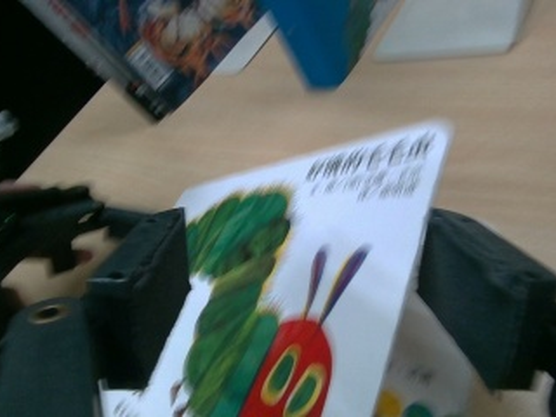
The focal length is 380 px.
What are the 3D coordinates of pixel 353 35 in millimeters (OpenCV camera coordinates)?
(50, -115, 251)

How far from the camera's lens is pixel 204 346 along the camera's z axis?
6.31 inches

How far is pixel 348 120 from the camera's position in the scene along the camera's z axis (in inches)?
9.13

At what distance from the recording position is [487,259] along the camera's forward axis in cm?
7.2

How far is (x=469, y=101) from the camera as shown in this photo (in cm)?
19.4

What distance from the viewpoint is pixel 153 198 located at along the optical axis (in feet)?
0.951

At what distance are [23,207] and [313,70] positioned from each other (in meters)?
0.201

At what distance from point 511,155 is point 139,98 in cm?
30.6

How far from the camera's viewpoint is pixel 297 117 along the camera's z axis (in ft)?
0.851

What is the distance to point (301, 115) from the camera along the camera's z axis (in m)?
0.258

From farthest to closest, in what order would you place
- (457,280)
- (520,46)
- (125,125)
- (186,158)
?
(125,125), (186,158), (520,46), (457,280)

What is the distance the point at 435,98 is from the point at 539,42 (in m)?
0.056

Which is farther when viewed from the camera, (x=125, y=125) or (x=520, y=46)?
(x=125, y=125)

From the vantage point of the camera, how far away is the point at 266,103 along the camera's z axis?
291 mm

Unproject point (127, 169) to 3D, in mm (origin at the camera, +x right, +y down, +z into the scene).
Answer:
(-137, -36, 342)

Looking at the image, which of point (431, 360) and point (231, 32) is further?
point (231, 32)

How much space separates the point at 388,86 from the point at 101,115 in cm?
37.1
